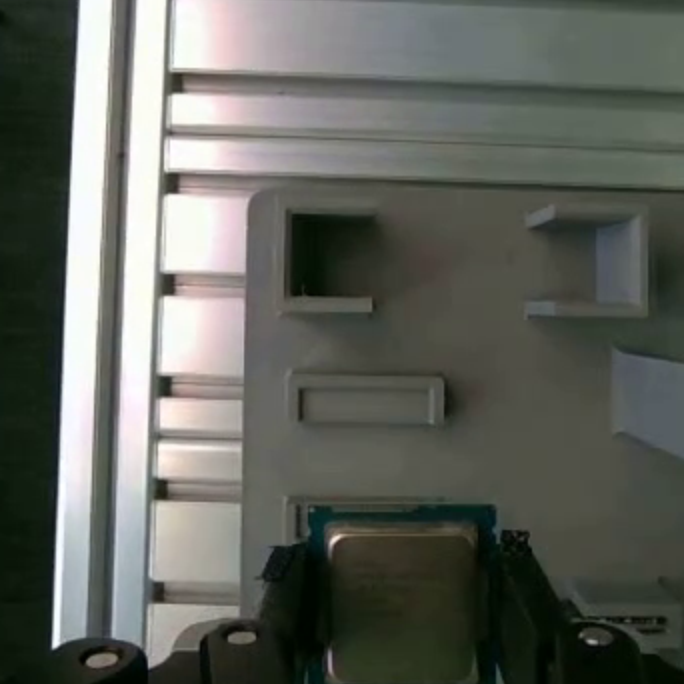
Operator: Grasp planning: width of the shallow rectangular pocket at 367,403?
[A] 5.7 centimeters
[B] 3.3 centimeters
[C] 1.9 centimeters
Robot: [C]
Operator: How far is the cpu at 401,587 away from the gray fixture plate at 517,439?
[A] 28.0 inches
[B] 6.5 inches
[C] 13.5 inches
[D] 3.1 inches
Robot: [B]
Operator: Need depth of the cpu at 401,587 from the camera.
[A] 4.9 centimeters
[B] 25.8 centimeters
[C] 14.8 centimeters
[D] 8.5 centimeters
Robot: [C]
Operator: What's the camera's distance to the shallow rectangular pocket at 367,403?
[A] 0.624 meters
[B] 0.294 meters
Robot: [B]
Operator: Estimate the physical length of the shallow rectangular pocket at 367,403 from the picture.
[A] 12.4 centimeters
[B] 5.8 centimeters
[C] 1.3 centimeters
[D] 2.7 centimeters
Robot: [B]
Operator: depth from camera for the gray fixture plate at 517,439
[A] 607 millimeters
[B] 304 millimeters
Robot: [B]
